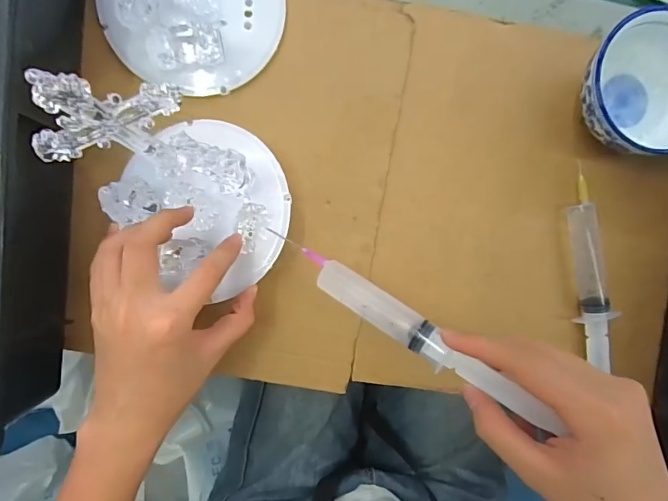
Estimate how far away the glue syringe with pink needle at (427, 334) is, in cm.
26.0
